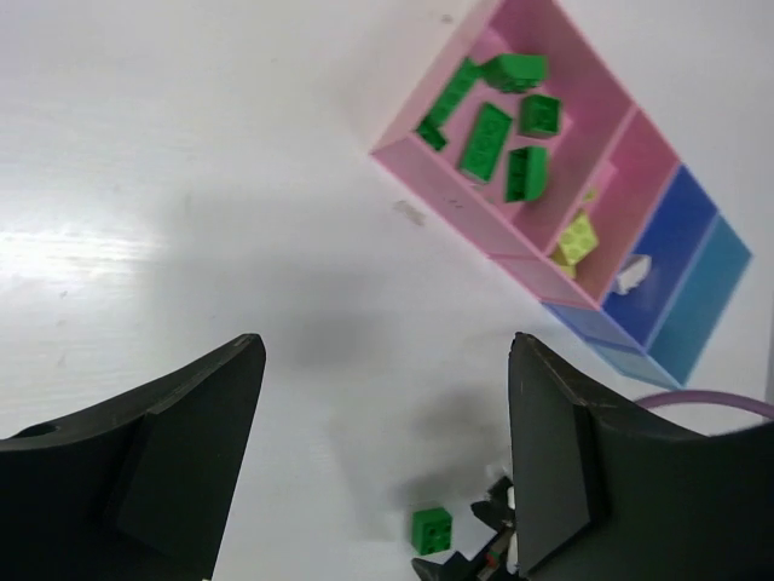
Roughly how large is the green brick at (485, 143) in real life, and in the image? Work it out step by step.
Actual span ≈ 6.6 cm
Opposite edges: (472, 177), (499, 109)
Span in the image = √((499 - 472)² + (177 - 109)²) = 73 px
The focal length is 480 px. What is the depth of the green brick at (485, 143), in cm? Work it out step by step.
Distance = focal length · actual span / span in the image = 480 · 6.6 / 73 = 43.4 cm
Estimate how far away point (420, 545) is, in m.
0.419
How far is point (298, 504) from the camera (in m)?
0.387
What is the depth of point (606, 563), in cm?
6.9
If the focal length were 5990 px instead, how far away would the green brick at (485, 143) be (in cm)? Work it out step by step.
Distance = focal length · actual span / span in the image = 5990 · 6.6 / 73 = 541.6 cm
